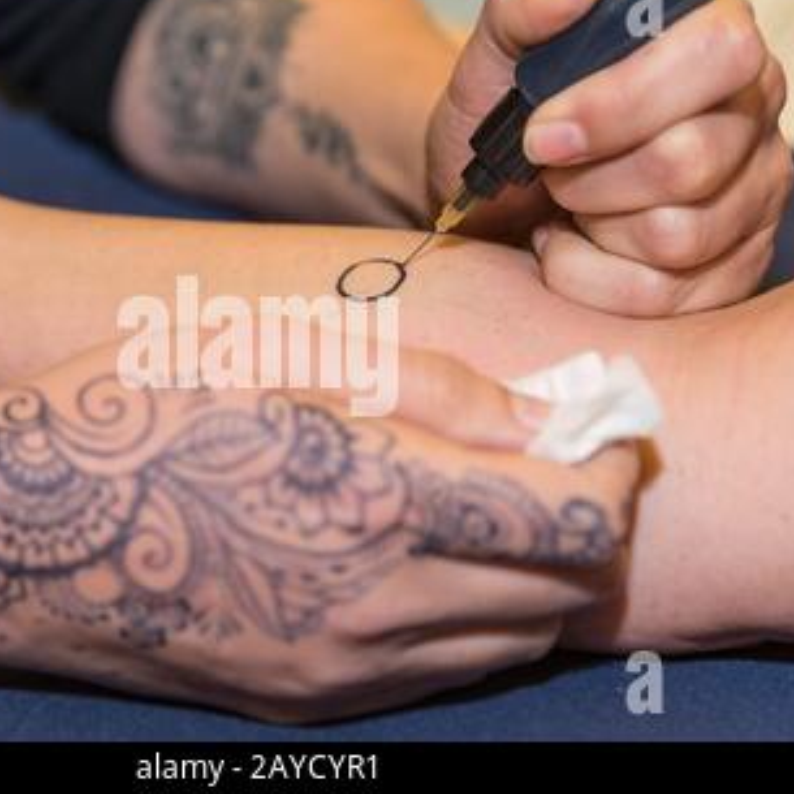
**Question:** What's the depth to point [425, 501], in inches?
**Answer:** 29.0 in

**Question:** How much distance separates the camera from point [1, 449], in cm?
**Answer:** 76.9 cm

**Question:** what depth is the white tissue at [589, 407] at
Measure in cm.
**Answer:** 74.1 cm

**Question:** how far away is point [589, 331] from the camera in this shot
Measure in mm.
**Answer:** 835 mm

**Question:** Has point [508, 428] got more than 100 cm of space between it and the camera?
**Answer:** No

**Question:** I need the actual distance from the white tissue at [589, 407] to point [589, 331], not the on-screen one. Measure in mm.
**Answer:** 97 mm

